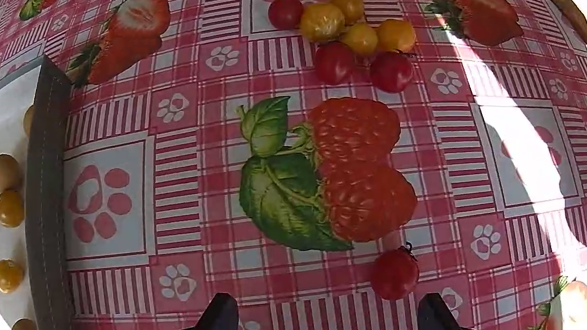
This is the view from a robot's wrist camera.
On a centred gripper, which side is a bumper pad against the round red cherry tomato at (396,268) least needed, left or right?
Left
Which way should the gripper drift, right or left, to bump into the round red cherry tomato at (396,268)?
Right
